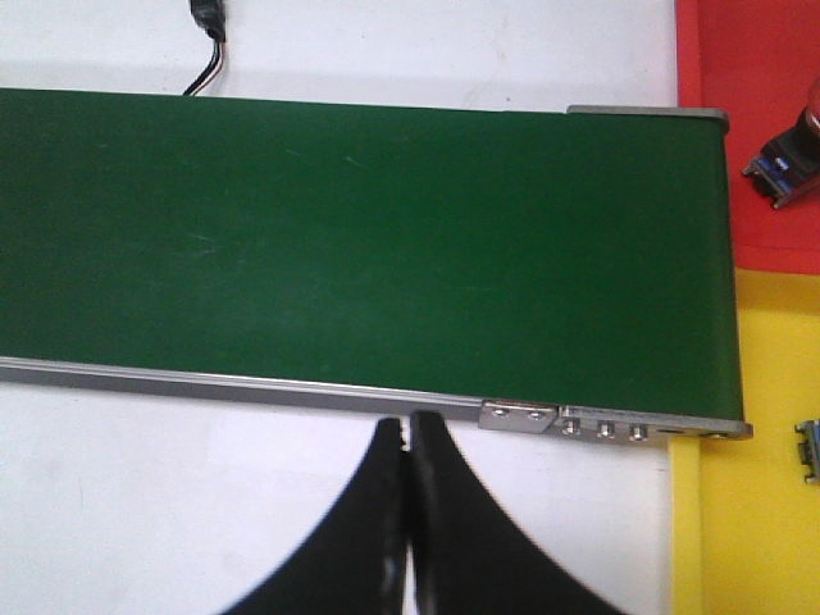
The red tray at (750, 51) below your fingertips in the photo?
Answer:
no
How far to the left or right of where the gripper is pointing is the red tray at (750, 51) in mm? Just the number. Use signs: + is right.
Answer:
+217
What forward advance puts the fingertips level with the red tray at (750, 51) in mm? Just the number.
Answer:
344
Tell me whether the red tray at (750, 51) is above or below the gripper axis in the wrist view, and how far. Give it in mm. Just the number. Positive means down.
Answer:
-72
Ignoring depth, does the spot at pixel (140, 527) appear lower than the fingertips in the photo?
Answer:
yes
